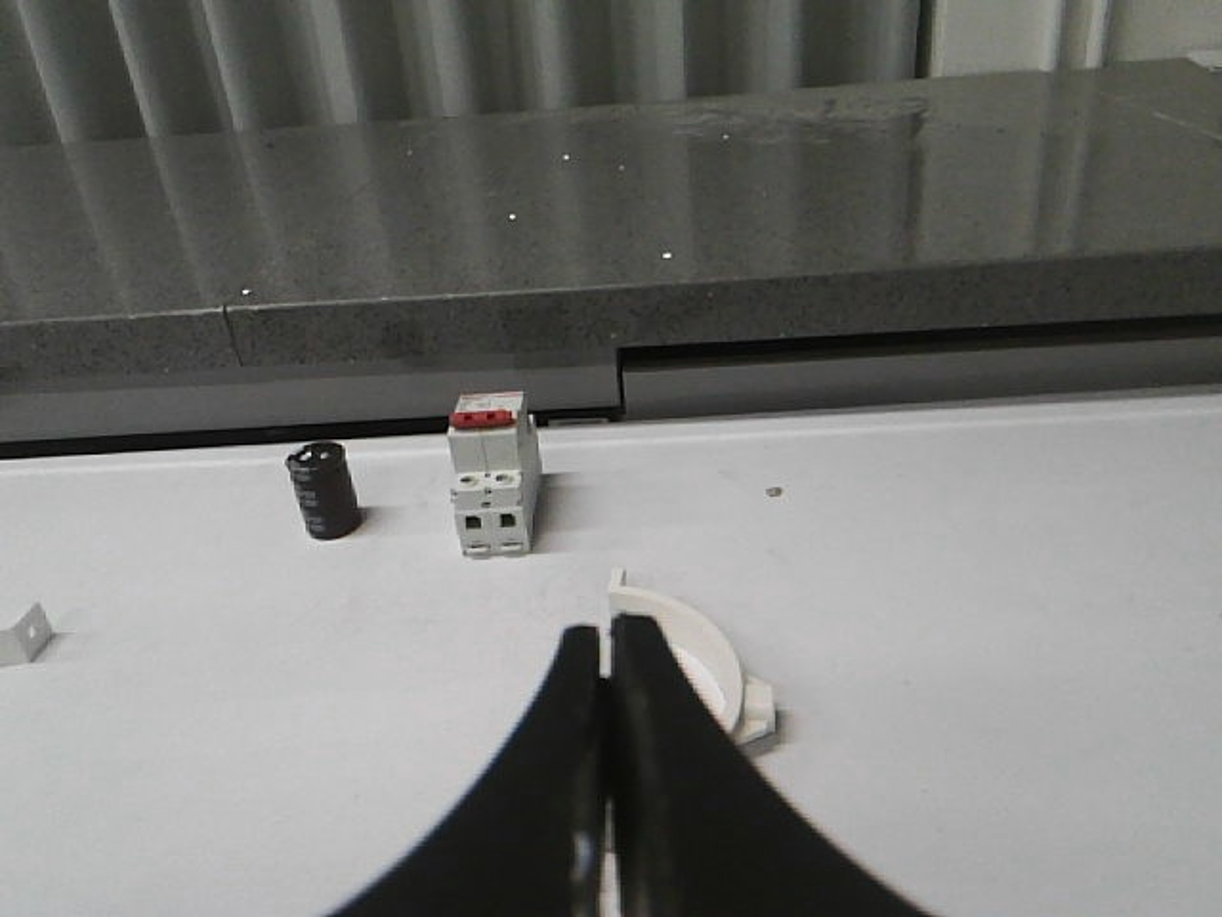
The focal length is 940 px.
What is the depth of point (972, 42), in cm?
102.8
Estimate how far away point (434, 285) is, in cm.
55.8
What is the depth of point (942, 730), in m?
0.358
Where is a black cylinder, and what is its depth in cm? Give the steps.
Location: (316, 467)
Endpoints: (310, 443), (339, 538)
Span in pixels = √((339 − 310)² + (538 − 443)²) = 99 px
True span ≈ 5.3 cm
Depth = focal length × true span / span in pixels = 940 × 5.3 / 99 = 50.3 cm
